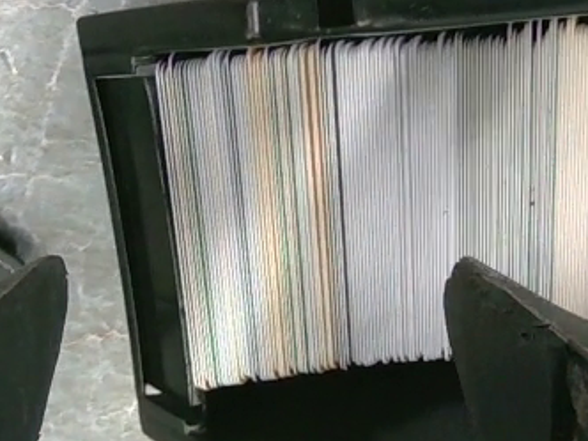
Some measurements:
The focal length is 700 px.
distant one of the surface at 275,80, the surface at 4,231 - the surface at 4,231
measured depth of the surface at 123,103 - 0.166 m
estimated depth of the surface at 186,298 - 0.175 m
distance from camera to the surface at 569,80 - 0.174 m
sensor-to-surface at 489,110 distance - 0.173 m
